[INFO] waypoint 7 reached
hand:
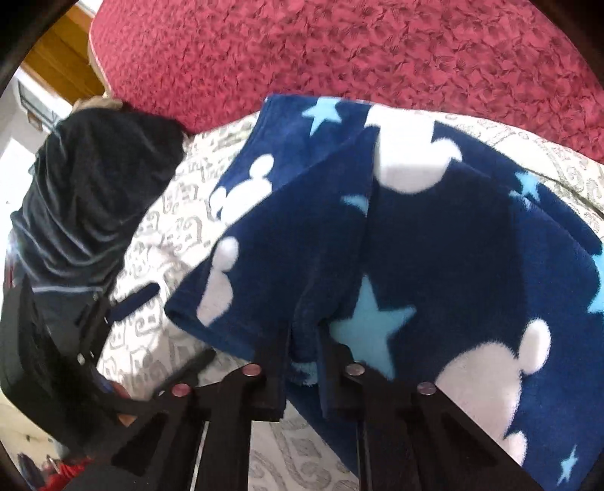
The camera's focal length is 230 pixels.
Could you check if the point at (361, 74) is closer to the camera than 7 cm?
No.
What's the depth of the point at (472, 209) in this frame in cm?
11.3 cm.
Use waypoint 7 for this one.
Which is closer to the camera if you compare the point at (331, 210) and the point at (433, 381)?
The point at (433, 381).
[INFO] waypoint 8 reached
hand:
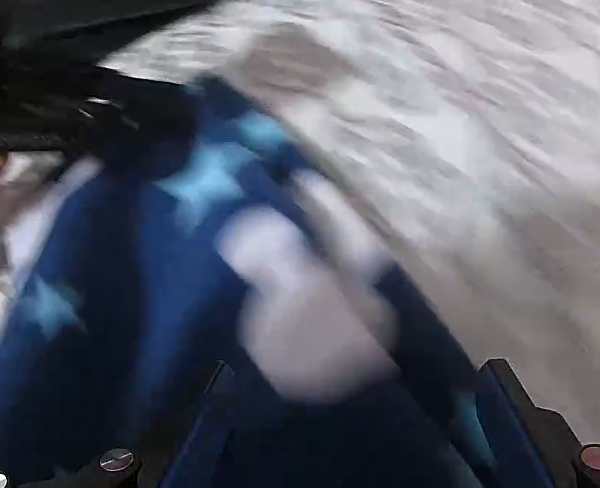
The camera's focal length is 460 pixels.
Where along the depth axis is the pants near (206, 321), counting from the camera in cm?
18.9 cm.
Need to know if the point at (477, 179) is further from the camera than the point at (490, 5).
No.
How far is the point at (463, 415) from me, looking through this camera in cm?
15.5 cm.
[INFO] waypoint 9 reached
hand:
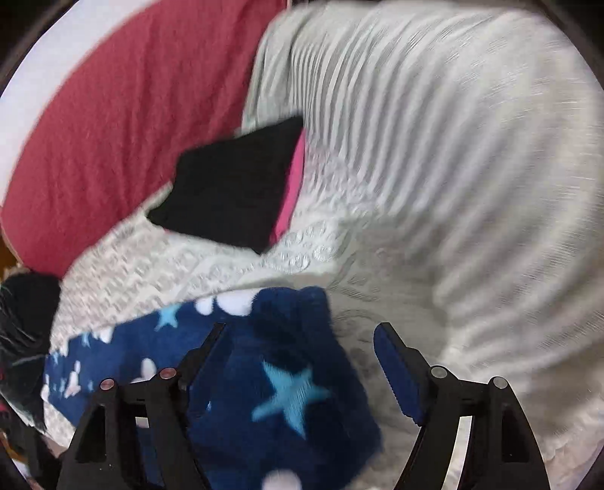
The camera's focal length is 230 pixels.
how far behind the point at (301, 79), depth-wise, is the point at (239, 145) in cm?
6.4 cm.
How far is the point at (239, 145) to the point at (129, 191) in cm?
32.0 cm.
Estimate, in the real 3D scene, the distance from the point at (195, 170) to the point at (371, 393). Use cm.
44.8 cm.
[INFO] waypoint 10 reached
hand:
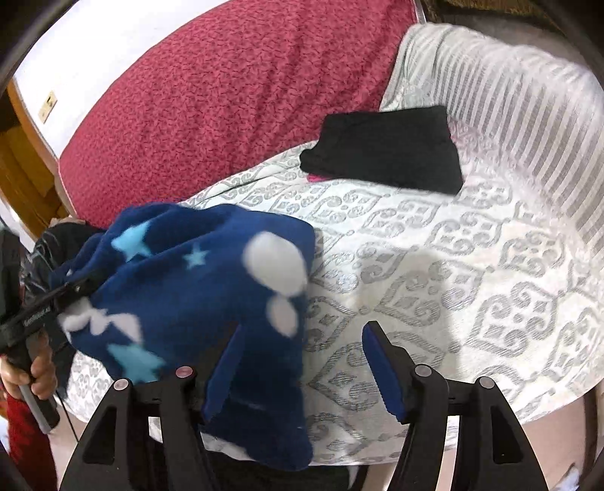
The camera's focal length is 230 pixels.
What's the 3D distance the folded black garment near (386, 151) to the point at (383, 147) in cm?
1.2 cm.
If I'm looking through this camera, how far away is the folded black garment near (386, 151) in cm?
35.3 cm.
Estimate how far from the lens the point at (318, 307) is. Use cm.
23.3 cm.
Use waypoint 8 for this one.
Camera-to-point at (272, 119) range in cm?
26.2 cm.
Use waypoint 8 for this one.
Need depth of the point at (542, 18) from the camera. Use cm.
25.0 cm.
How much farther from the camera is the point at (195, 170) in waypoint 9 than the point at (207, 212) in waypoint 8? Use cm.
17.6 cm.
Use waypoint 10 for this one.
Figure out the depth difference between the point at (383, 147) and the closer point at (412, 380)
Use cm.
28.7 cm.
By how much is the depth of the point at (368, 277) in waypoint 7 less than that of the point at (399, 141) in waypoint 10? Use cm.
22.2 cm.
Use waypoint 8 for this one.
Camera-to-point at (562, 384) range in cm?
15.4 cm.
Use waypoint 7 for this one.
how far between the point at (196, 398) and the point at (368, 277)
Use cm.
10.6 cm.
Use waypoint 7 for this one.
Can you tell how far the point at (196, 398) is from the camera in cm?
6.6 cm.
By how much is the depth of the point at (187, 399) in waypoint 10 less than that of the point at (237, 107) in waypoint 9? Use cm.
35.6 cm.
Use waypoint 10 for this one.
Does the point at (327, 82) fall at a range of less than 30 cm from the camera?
No.
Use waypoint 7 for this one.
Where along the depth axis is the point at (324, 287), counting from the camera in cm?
12.6 cm.
